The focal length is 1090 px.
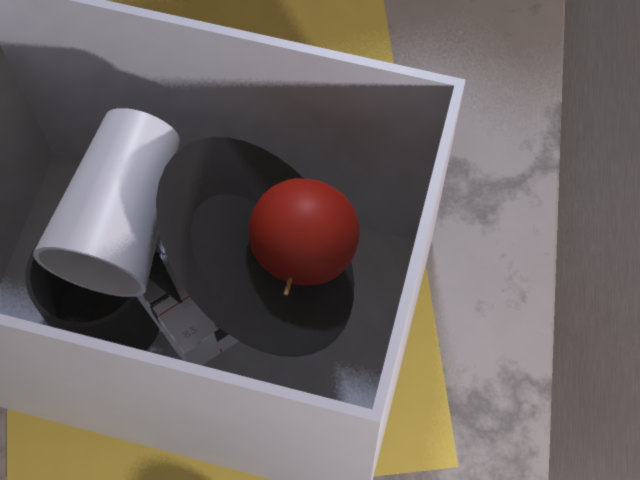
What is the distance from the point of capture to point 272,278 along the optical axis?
0.65 m

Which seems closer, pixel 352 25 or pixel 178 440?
pixel 178 440

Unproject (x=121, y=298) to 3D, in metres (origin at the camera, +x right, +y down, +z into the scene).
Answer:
(-0.142, 0.042, 0.781)

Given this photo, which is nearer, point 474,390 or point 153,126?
point 153,126

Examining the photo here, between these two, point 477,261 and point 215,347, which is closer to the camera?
point 215,347

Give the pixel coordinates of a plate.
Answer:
(223, 255)

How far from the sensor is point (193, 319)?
64.9 centimetres

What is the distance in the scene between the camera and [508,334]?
77.6 centimetres

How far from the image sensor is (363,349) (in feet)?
2.52

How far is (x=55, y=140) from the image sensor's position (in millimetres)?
809

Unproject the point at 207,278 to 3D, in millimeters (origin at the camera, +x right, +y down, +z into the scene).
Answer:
(-64, 22, 616)

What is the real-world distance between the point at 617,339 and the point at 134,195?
4.234 feet

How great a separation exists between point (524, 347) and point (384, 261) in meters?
0.12

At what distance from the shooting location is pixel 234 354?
2.519ft

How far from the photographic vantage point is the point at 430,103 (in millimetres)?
626

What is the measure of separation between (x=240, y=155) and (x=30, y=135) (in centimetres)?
19.7

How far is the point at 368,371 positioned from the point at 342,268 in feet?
0.51

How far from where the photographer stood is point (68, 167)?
82.9 cm
